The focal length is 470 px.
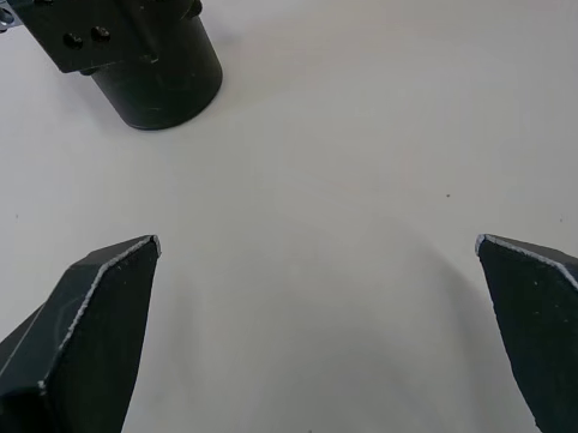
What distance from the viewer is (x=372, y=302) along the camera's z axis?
0.130 metres

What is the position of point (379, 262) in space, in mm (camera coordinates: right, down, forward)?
(26, 13, 136)

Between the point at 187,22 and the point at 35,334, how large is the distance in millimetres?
150

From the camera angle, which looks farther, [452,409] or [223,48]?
[223,48]

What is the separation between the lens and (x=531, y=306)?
0.081 meters

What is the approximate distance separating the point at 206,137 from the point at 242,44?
0.057 meters

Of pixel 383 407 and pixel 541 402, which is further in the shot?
pixel 383 407

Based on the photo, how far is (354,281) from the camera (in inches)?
5.32

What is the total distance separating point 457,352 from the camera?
0.381 ft

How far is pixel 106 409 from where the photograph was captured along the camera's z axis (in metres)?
0.070

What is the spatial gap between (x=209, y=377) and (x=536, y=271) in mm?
85

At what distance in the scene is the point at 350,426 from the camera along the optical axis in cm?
11.4

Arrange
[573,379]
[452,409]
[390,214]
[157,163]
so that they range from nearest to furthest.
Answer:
[573,379], [452,409], [390,214], [157,163]

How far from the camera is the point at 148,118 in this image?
7.87 inches

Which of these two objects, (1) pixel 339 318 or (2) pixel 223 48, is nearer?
(1) pixel 339 318

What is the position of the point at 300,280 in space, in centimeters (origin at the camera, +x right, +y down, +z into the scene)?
(0.3, 1.9, 14.0)

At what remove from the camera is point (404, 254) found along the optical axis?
0.136m

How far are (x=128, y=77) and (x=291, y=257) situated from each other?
98mm

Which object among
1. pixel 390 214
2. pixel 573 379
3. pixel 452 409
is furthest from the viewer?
pixel 390 214

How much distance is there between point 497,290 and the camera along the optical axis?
9.5cm

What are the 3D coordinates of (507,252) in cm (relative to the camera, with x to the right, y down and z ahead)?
(4.1, 0.7, 9.0)
